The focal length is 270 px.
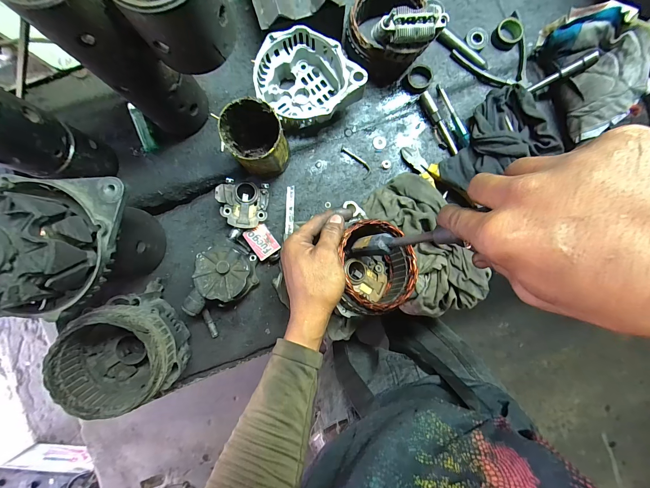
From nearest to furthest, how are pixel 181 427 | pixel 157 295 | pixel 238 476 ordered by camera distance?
1. pixel 238 476
2. pixel 157 295
3. pixel 181 427

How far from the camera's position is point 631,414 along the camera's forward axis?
137.4cm

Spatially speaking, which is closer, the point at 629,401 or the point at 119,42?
the point at 119,42

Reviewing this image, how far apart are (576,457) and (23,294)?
1.981 metres

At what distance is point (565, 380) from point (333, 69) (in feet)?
5.925

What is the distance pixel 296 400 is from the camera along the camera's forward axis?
27.1 cm

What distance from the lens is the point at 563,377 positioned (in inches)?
54.33

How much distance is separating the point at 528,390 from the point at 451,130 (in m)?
1.448

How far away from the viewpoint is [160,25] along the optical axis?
9.09 inches

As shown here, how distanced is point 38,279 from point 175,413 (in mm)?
1383

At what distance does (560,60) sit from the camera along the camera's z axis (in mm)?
416

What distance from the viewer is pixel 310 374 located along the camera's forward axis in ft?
0.927

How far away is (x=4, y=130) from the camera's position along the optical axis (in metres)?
0.281

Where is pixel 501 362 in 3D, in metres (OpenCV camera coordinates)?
(0.854, 0.570, 1.325)

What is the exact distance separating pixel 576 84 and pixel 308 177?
0.418m

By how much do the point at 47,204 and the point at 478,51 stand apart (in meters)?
0.605

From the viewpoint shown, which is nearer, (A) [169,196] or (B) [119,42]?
(B) [119,42]

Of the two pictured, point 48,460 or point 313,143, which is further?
point 48,460

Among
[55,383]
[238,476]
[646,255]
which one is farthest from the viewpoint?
[55,383]

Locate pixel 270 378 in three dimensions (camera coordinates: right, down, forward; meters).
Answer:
(-0.055, 0.134, 0.274)

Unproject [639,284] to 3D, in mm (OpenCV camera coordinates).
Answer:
(127, 16, 111)

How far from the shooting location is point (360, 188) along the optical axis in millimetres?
447

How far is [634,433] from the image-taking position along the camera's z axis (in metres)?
1.356
